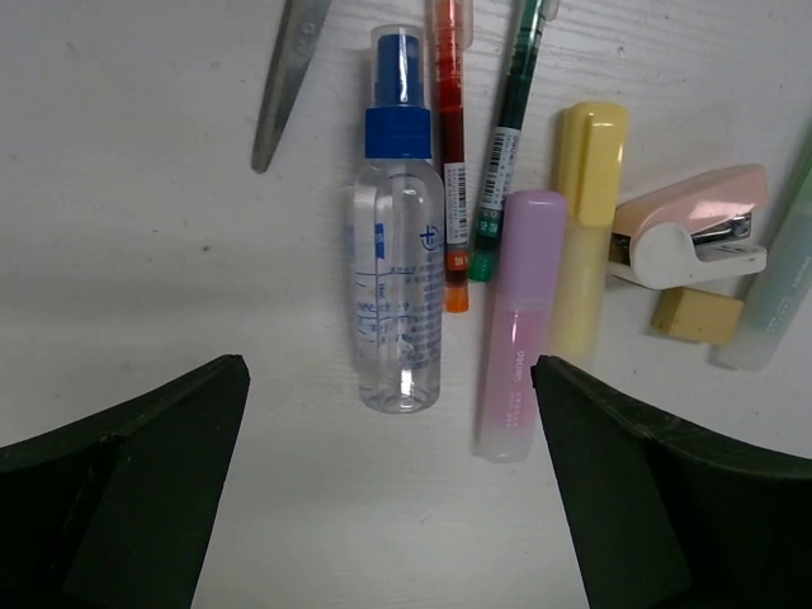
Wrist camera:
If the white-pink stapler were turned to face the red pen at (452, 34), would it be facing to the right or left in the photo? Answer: left
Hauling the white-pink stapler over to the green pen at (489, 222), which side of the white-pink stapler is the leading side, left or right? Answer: left
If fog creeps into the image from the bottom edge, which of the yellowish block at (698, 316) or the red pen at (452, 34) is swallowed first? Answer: the yellowish block
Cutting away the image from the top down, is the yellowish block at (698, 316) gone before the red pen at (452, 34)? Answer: no
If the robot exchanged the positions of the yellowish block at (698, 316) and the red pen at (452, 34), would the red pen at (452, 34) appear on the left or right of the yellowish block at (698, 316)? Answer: right
